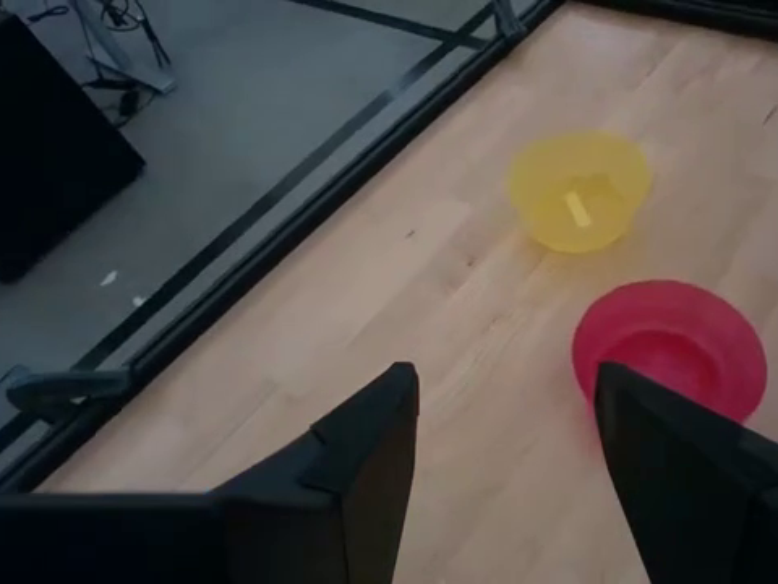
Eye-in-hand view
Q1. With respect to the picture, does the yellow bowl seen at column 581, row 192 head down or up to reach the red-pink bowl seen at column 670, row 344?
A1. down

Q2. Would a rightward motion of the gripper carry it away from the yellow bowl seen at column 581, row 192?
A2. no

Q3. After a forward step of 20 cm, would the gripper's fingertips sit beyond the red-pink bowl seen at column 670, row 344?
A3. no

